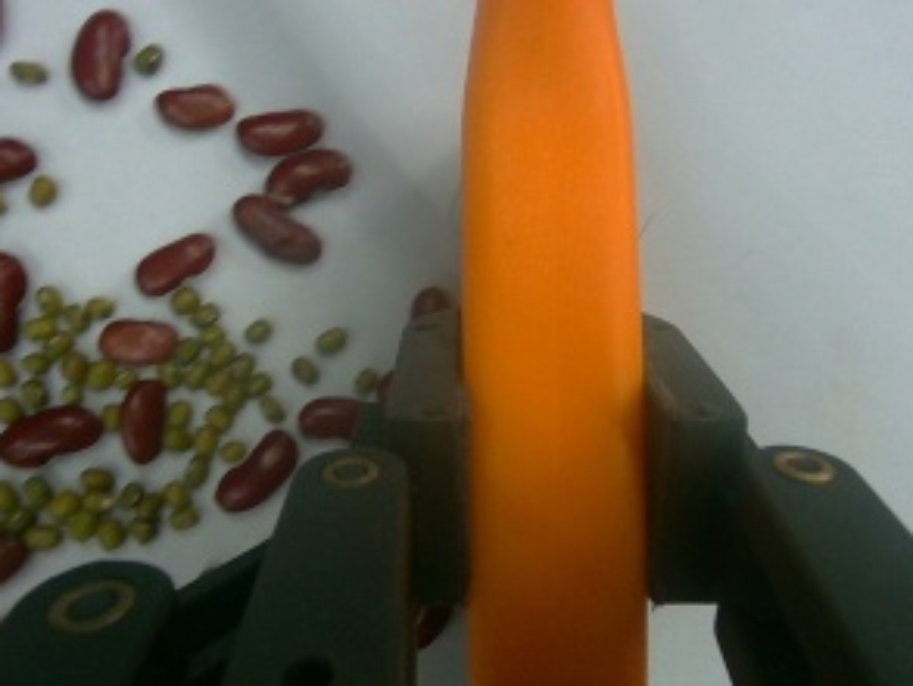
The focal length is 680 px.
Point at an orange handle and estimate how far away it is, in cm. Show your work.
Pixel: (553, 304)
Edges: (465, 375), (639, 373)
Size in pixels = sqrt((639 - 465)^2 + (375 - 373)^2) = 174 px
Real size ≈ 1.8 cm
Distance from the camera = focal length * real size / size in pixels = 680 * 1.8 / 174 = 7.0 cm
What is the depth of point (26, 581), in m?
0.114
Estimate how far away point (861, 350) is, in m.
0.176
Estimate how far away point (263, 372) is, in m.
0.129
